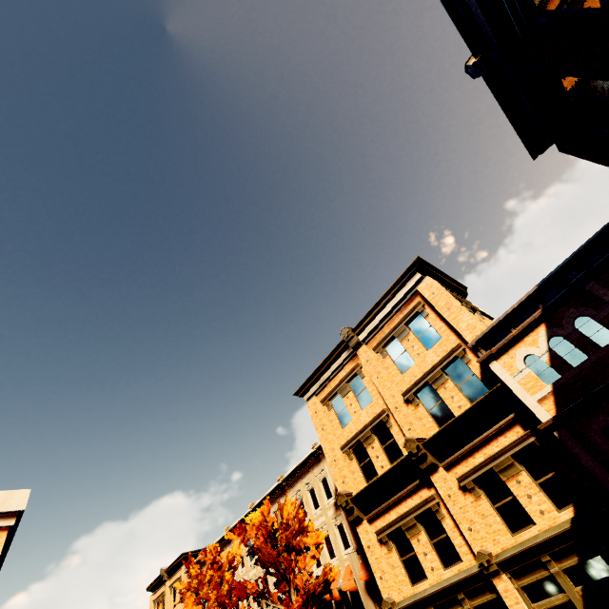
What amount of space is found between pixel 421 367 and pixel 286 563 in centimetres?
1147

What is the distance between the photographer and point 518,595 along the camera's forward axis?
985 centimetres

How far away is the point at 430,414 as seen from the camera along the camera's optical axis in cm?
1393

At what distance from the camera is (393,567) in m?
13.3

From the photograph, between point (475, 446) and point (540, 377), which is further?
point (475, 446)

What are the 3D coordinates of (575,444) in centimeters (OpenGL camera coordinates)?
(828, -429, -931)

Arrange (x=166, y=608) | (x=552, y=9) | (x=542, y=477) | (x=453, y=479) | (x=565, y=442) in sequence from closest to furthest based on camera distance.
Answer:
(x=552, y=9)
(x=565, y=442)
(x=542, y=477)
(x=453, y=479)
(x=166, y=608)

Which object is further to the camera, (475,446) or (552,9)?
(475,446)

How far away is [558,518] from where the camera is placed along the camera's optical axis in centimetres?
978

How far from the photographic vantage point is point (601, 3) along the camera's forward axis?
6828 mm

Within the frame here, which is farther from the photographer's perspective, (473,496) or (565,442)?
(473,496)

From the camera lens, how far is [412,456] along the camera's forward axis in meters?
13.2

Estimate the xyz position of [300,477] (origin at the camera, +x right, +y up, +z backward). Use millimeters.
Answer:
(-344, -13878, -24469)

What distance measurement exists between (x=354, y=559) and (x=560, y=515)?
43.9 feet

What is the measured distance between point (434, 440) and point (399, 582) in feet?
20.6

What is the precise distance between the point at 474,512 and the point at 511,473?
2160 mm

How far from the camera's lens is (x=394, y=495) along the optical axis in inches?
558

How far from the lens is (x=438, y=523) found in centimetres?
1251

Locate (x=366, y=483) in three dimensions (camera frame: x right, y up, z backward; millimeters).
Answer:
(3144, -9048, -15359)

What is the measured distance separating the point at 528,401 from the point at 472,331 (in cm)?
343

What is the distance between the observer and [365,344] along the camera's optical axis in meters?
17.7

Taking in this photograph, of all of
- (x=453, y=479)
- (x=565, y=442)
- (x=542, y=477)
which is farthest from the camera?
(x=453, y=479)

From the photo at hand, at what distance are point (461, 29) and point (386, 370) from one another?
13906 mm
